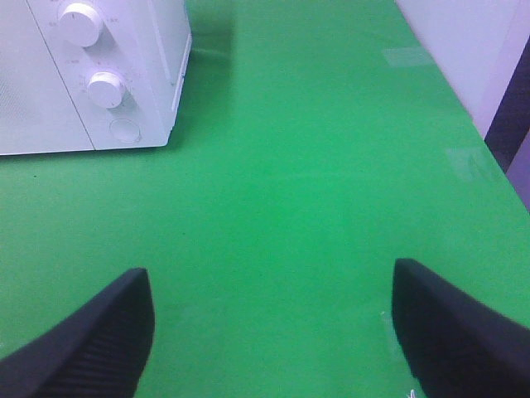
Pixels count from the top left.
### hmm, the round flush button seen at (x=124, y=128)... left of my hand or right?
Left.

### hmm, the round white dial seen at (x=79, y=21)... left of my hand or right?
Left.

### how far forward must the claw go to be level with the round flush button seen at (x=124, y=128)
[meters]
0.40 m.

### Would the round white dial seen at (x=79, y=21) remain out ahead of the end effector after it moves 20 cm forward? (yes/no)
Yes.

